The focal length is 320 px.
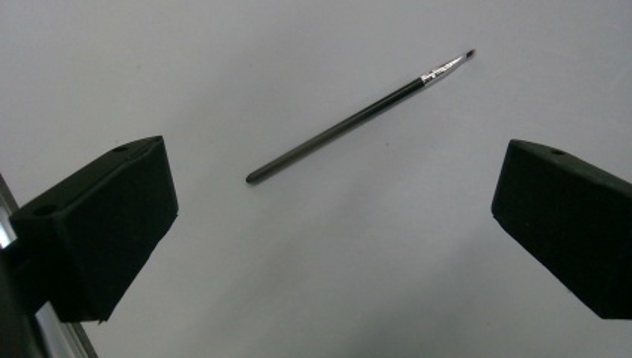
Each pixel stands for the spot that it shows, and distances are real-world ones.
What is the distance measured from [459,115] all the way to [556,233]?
0.120 m

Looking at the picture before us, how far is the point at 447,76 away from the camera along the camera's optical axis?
0.186 metres

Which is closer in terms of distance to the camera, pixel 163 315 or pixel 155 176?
pixel 155 176

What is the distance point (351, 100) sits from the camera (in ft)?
0.622

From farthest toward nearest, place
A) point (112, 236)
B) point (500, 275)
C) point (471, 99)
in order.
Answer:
point (471, 99) > point (500, 275) > point (112, 236)

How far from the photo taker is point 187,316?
173mm

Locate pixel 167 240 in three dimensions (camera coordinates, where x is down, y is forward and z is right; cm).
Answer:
(3.5, 18.3, -8.4)

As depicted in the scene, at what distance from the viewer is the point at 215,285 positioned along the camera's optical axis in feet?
0.574

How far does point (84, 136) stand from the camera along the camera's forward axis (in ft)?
0.668

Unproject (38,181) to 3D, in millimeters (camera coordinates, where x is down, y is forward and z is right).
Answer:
(1, 200, -174)

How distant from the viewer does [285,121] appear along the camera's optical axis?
0.627ft

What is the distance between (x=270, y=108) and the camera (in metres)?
0.194

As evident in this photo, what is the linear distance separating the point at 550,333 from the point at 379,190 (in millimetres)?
105

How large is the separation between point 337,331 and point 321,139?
0.338 ft

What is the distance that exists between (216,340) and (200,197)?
7.8cm

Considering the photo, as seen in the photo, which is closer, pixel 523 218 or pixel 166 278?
pixel 523 218

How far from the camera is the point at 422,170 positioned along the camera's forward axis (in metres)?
0.176

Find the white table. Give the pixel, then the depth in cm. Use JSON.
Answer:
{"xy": [313, 269], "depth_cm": 17.1}

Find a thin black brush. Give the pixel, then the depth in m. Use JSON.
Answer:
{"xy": [358, 115], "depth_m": 0.186}
